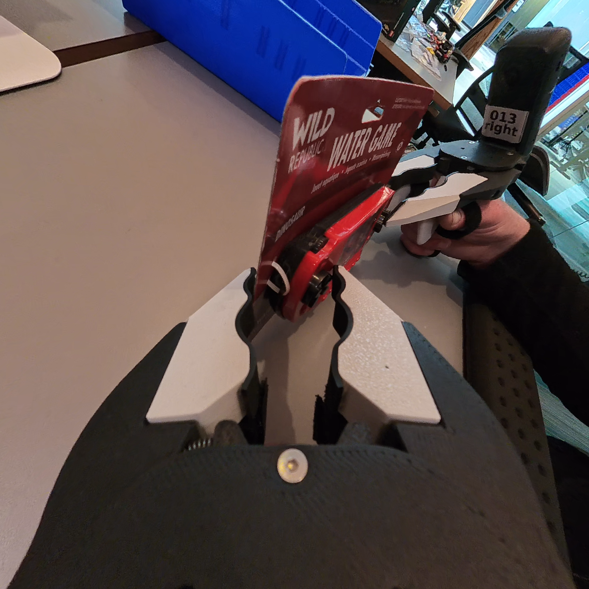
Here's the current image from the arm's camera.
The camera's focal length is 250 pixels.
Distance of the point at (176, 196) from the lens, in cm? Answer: 22.1
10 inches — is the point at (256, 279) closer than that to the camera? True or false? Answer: True
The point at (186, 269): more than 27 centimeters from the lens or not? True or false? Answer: False
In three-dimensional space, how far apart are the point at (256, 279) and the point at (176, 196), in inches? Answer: 6.3
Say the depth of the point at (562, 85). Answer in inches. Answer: 111.1
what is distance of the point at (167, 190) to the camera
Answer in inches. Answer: 8.6
